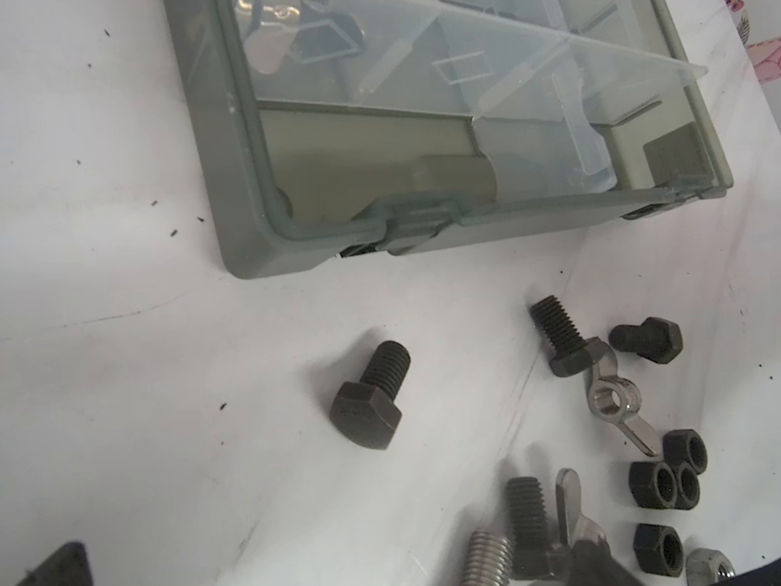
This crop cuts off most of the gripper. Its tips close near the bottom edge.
1. What is the fingertip distance to the lone black screw at (x=370, y=395) in cm?
6.5
